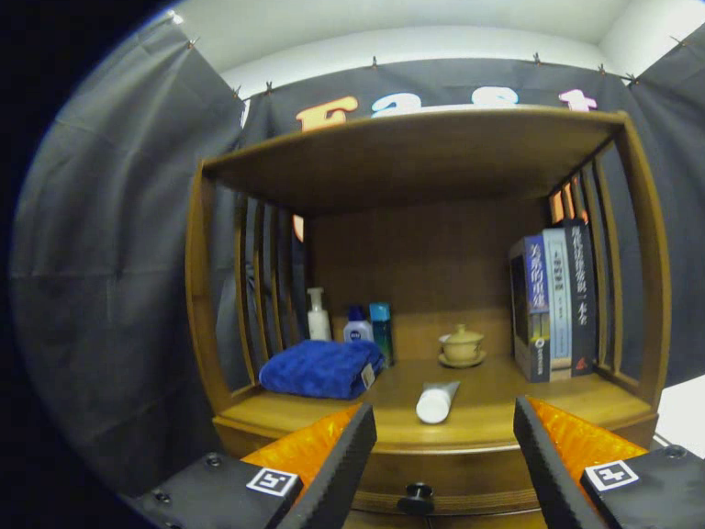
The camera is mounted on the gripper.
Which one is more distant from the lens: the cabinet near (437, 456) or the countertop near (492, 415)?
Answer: countertop
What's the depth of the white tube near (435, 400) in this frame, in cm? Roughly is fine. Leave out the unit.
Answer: 31
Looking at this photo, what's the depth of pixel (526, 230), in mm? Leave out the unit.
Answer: 573
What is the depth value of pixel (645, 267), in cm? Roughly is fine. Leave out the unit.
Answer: 21
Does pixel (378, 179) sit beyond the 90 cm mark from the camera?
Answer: No.
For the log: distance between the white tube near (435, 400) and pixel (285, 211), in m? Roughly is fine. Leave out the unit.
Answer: 0.52
